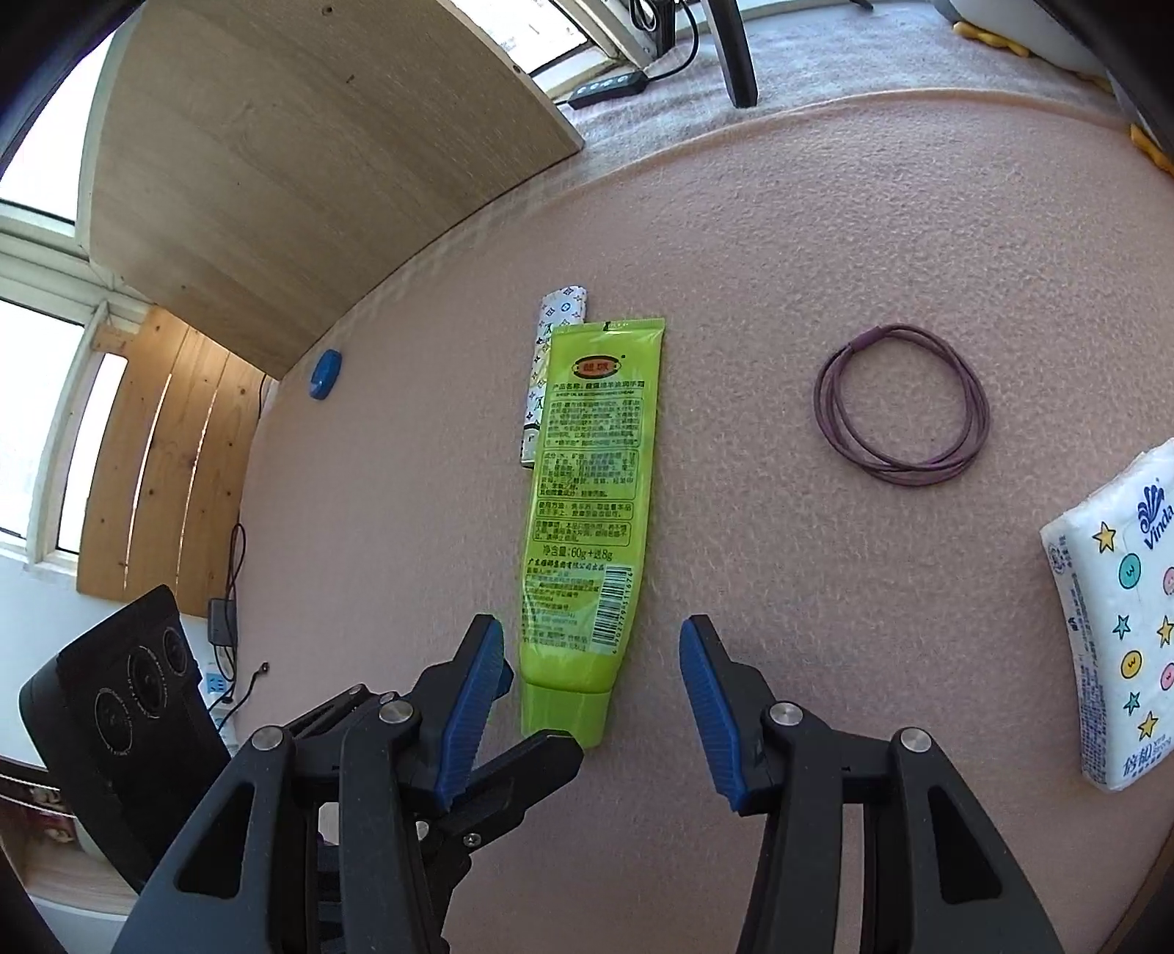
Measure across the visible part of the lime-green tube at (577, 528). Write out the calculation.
True size ≈ 4.1 cm
Endpoints: (527, 522), (645, 536)
Size in the image = sqrt((645 - 527)^2 + (536 - 522)^2) = 119 px
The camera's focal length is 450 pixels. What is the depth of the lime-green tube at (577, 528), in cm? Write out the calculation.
Depth = focal length * true size / size in the image = 450 * 4.1 / 119 = 15.5 cm
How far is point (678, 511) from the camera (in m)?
0.144
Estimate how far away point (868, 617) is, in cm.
10.4
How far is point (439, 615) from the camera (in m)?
0.204
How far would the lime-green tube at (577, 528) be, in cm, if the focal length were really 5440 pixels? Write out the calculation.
Depth = focal length * true size / size in the image = 5440 * 4.1 / 119 = 187.4 cm
